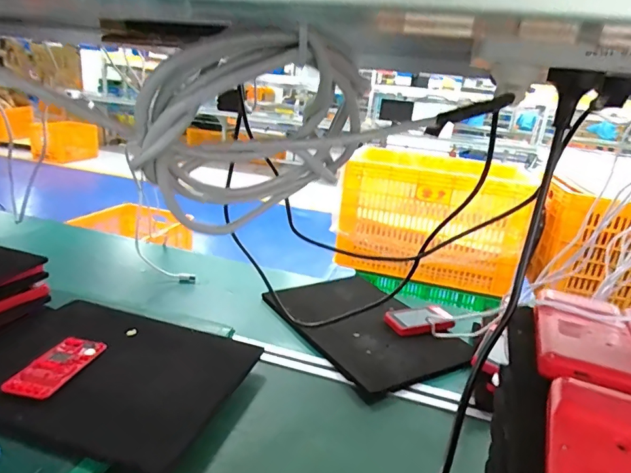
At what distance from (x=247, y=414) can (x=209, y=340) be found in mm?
138

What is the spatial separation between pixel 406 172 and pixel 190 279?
35.58 inches

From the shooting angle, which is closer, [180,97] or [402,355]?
[180,97]

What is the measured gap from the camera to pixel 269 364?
0.647m

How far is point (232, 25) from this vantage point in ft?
0.665

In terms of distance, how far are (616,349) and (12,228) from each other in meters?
1.348

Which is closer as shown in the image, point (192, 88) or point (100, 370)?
point (192, 88)

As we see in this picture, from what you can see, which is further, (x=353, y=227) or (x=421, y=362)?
(x=353, y=227)

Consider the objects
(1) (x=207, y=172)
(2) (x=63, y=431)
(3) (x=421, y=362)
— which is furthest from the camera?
(3) (x=421, y=362)

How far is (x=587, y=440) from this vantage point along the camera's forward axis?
222mm

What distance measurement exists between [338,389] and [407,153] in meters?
1.430

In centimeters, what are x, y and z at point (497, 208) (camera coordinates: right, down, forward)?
(62.6, -9.8, 151.3)

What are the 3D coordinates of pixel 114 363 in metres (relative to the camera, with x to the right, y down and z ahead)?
(-0.278, 0.176, 0.607)

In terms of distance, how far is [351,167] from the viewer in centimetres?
153.7

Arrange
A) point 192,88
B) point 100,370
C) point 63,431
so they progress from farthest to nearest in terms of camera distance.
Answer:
point 100,370 → point 63,431 → point 192,88

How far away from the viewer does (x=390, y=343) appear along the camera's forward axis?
0.747 meters

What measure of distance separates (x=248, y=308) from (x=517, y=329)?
0.634m

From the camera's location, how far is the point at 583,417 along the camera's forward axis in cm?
23.3

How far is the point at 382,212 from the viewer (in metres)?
1.636

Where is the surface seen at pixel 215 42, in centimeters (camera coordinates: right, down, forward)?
(-4.6, -9.0, 20.2)

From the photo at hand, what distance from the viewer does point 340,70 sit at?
0.230 m

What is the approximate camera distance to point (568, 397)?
244mm

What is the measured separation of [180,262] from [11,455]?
2.713 ft
